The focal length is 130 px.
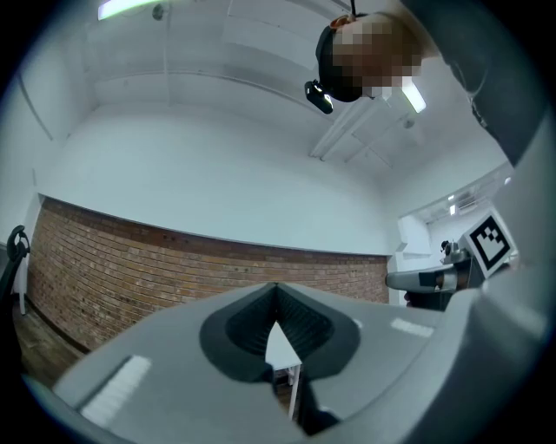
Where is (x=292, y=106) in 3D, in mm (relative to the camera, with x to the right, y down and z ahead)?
(204, -1469, 1322)

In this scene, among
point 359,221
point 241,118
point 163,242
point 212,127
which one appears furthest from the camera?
point 359,221

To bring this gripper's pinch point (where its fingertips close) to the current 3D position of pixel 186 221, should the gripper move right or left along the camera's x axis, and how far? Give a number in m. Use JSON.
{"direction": "left", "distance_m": 0.668}

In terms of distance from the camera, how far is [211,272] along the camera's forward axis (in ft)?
3.07

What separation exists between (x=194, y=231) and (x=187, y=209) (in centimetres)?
18.7

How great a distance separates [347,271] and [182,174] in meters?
2.06

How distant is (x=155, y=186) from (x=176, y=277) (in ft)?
2.44

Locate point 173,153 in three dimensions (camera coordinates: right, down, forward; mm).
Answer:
(-948, -633, 941)

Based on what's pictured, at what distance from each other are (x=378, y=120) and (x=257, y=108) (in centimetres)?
172.5

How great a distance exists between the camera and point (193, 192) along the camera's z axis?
93.2cm

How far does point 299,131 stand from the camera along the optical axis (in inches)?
64.76

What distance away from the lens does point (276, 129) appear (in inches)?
62.17

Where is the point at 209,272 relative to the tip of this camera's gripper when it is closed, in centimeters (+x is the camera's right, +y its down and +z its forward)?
(-53.0, 34.6, 81.9)

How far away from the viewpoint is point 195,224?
2.874 feet

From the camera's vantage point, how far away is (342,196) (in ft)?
5.48

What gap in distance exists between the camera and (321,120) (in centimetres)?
146.0

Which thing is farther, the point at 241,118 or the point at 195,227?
the point at 241,118

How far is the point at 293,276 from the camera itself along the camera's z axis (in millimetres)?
1188

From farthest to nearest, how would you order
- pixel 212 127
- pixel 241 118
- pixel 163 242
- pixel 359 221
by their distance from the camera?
pixel 359 221 > pixel 241 118 > pixel 212 127 > pixel 163 242

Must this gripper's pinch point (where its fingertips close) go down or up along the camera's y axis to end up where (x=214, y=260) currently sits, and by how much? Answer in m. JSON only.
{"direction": "down", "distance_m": 0.257}

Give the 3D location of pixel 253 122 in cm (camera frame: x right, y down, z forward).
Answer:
(-29.8, -130.4, 145.2)

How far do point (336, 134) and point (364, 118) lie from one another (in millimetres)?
402

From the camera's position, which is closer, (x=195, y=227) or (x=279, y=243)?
(x=195, y=227)

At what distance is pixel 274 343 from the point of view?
0.61 meters

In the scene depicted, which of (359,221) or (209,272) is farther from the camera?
(359,221)

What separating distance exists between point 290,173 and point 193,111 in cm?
146.2

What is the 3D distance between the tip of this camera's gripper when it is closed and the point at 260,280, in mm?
1062
